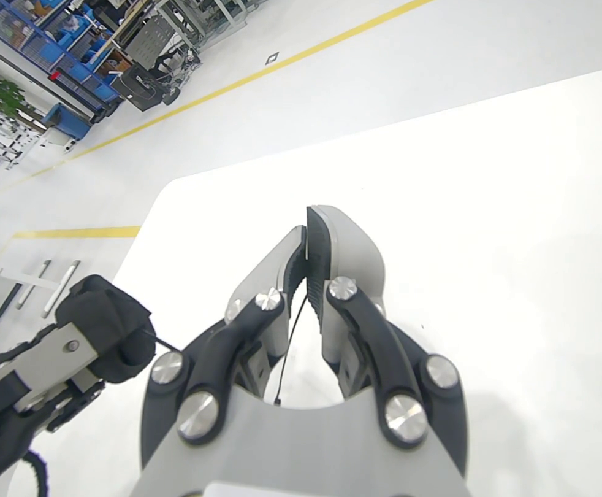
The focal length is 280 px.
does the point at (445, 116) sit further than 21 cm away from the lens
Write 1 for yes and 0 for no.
1
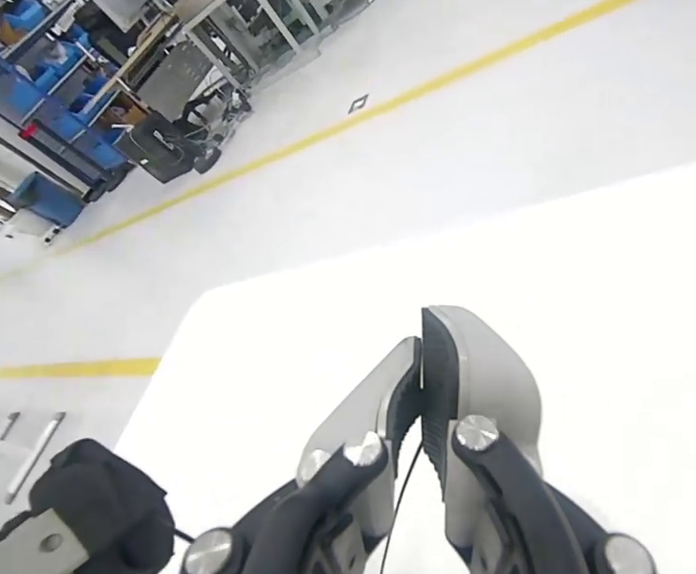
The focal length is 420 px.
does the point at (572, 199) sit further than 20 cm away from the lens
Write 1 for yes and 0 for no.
1
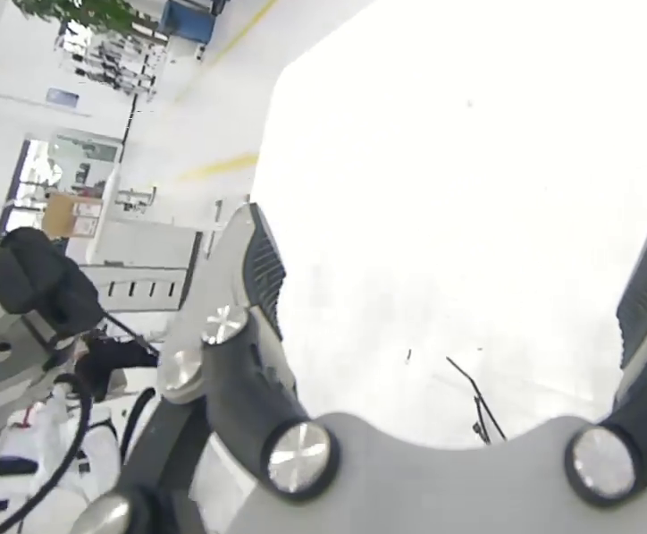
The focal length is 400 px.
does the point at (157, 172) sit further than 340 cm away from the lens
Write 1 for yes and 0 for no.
1
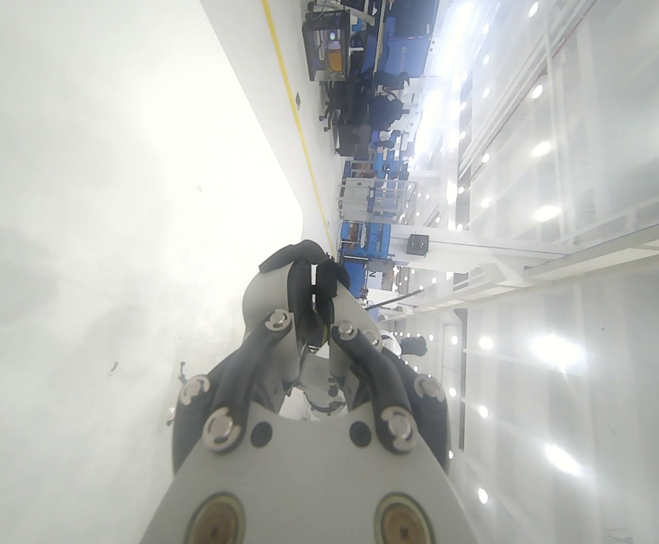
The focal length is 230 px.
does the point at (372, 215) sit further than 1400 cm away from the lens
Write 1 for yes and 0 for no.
0
